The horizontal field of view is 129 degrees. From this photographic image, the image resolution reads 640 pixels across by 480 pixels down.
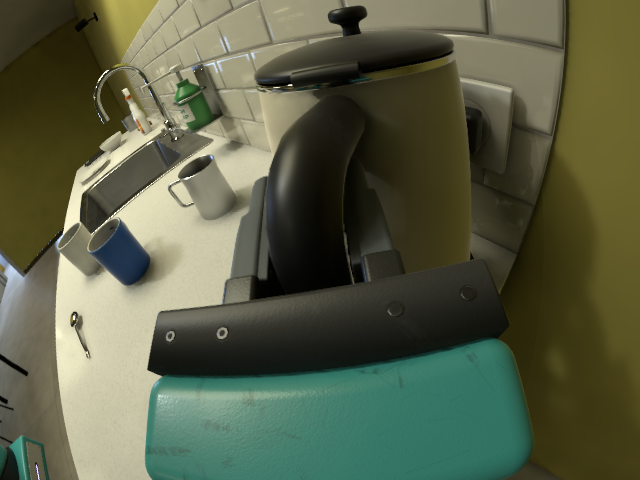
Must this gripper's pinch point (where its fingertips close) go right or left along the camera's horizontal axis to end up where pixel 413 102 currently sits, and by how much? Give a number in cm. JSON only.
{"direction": "right", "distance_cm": 4.3}

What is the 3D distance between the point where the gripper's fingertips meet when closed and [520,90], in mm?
199

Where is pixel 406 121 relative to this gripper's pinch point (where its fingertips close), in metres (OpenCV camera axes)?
(0.040, -0.033, -0.017)

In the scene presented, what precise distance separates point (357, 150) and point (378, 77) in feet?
0.113

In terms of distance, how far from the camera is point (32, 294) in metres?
2.274

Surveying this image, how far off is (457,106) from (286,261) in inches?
4.61

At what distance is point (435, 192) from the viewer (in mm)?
139

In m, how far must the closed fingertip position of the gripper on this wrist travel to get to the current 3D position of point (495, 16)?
0.204

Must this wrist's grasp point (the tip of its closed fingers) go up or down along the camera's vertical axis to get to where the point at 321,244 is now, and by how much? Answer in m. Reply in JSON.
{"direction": "down", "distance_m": 0.020}

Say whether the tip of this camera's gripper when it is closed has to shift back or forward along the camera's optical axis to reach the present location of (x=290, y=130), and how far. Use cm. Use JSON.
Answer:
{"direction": "back", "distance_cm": 4.6}

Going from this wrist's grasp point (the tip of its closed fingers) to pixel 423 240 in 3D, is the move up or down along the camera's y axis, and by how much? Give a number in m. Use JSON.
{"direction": "down", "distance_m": 0.019}

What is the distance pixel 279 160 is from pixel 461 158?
11.1cm

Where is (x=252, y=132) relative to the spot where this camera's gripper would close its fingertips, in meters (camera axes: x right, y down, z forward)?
(-0.147, -0.220, 0.460)

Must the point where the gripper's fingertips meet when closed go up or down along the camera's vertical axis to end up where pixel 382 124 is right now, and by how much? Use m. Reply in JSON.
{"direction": "up", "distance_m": 0.031}

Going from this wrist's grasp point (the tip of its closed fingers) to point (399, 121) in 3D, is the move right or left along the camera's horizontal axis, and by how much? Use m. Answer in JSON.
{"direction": "right", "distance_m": 0.037}

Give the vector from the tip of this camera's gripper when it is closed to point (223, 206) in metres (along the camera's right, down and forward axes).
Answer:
(-0.163, -0.038, 0.337)

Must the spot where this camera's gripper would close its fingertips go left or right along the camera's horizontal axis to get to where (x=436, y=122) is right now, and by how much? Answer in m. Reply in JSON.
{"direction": "right", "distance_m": 0.057}

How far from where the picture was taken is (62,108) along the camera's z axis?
243.9 cm

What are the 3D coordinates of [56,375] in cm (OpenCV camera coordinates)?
(-207.5, 106.7, 137.1)

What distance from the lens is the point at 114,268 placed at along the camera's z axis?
0.378m
